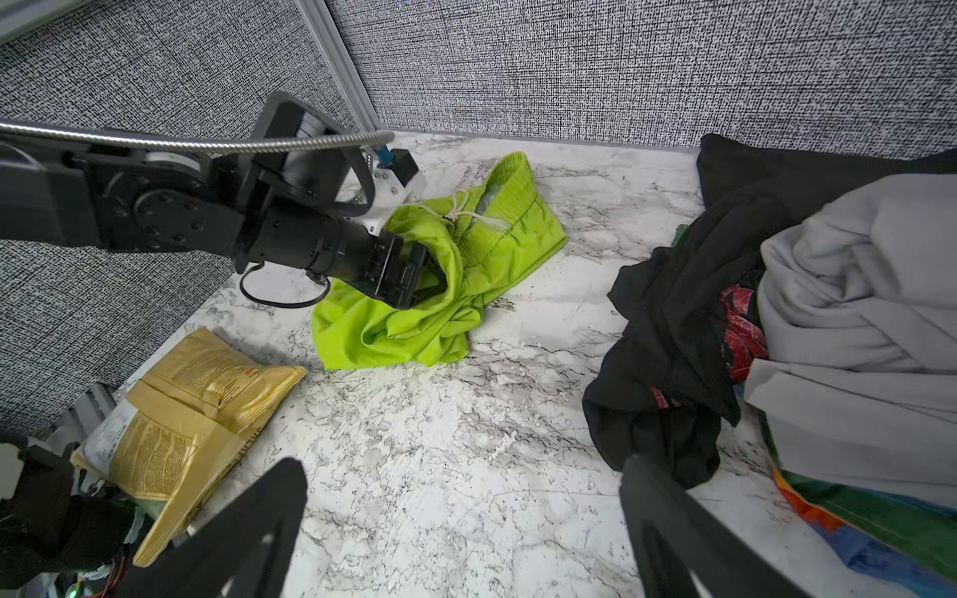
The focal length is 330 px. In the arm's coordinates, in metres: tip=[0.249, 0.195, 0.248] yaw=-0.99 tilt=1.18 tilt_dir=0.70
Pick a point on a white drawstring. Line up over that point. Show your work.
White drawstring: pixel (456, 213)
Where the gripper would land: (544, 546)
Error right in the picture ~ -0.061 m
Error up in the picture ~ 0.363 m
Picture right, in the arm's axes = (cos(yaw), sin(yaw)) = (cos(-0.99), sin(-0.99)) = (0.549, -0.836)
Picture up, in the arm's axes = (-sin(yaw), cos(yaw)) = (0.836, 0.549)
Move = error right * picture right + error up * picture up = -0.061 * (0.549, -0.836) + 0.363 * (0.836, 0.549) = (0.270, 0.250) m
Goal = tip + move = (0.249, 0.195) + (0.270, 0.250) = (0.519, 0.445) m
Distance to move = sqrt(0.270**2 + 0.250**2) = 0.368 m
Lined up before moving (within 0.02 m)? 0.368 >= 0.02, so no
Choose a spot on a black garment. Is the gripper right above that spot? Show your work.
Black garment: pixel (762, 188)
Where the gripper would land: (544, 546)
Error right in the picture ~ 0.248 m
Error up in the picture ~ 0.240 m
Picture right, in the arm's axes = (cos(yaw), sin(yaw)) = (cos(-0.99), sin(-0.99)) = (0.549, -0.836)
Picture up, in the arm's axes = (-sin(yaw), cos(yaw)) = (0.836, 0.549)
Move = error right * picture right + error up * picture up = 0.248 * (0.549, -0.836) + 0.240 * (0.836, 0.549) = (0.337, -0.076) m
Goal = tip + move = (0.249, 0.195) + (0.337, -0.076) = (0.586, 0.119) m
Distance to move = sqrt(0.337**2 + (-0.076)**2) = 0.345 m
Lined up (within 0.02 m)? 0.345 >= 0.02, so no
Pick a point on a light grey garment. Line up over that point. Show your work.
Light grey garment: pixel (862, 428)
Where the gripper would land: (544, 546)
Error right in the picture ~ 0.205 m
Error up in the picture ~ 0.044 m
Picture right, in the arm's axes = (cos(yaw), sin(yaw)) = (cos(-0.99), sin(-0.99)) = (0.549, -0.836)
Picture up, in the arm's axes = (-sin(yaw), cos(yaw)) = (0.836, 0.549)
Move = error right * picture right + error up * picture up = 0.205 * (0.549, -0.836) + 0.044 * (0.836, 0.549) = (0.149, -0.147) m
Goal = tip + move = (0.249, 0.195) + (0.149, -0.147) = (0.398, 0.048) m
Distance to move = sqrt(0.149**2 + (-0.147)**2) = 0.209 m
Lined up before moving (within 0.02 m)? 0.209 >= 0.02, so no
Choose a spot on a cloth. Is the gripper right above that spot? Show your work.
Cloth: pixel (364, 335)
Where the gripper would land: (544, 546)
Error right in the picture ~ -0.161 m
Error up in the picture ~ 0.177 m
Picture right, in the arm's axes = (cos(yaw), sin(yaw)) = (cos(-0.99), sin(-0.99)) = (0.549, -0.836)
Picture up, in the arm's axes = (-sin(yaw), cos(yaw)) = (0.836, 0.549)
Move = error right * picture right + error up * picture up = -0.161 * (0.549, -0.836) + 0.177 * (0.836, 0.549) = (0.060, 0.232) m
Goal = tip + move = (0.249, 0.195) + (0.060, 0.232) = (0.309, 0.427) m
Distance to move = sqrt(0.060**2 + 0.232**2) = 0.240 m
Lined up (within 0.02 m)? 0.240 >= 0.02, so no
